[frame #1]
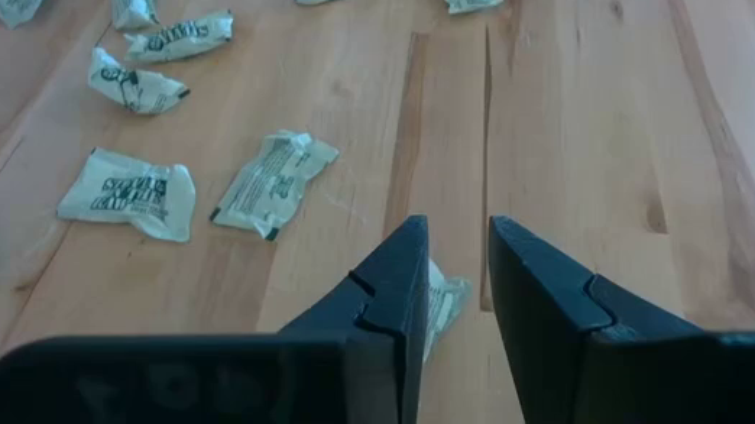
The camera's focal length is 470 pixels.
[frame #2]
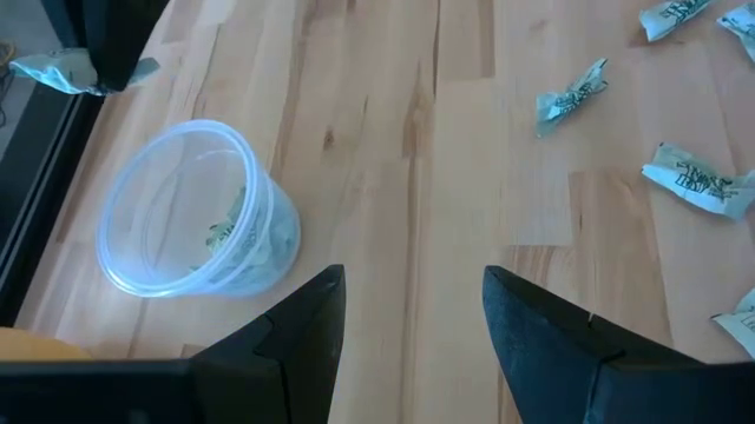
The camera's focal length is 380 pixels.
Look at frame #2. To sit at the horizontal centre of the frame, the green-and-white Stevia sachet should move left.
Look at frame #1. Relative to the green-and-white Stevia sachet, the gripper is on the right.
